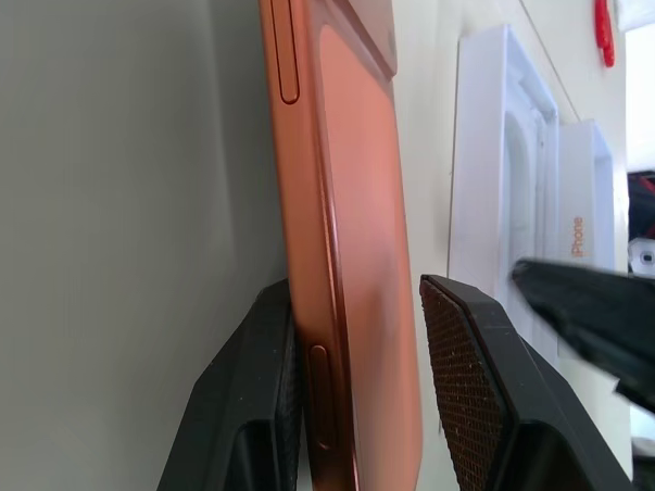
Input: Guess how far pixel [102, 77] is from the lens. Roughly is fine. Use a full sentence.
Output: Pixel [102, 77] lies at roughly 8cm from the camera.
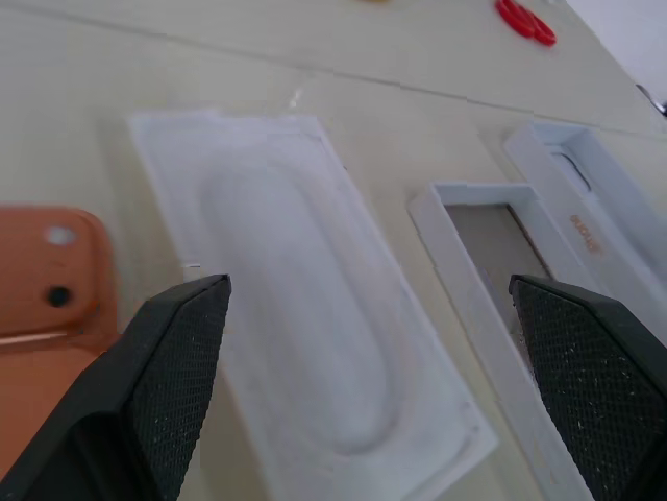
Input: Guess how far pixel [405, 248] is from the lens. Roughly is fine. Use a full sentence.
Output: Pixel [405, 248] lies at roughly 22cm from the camera.
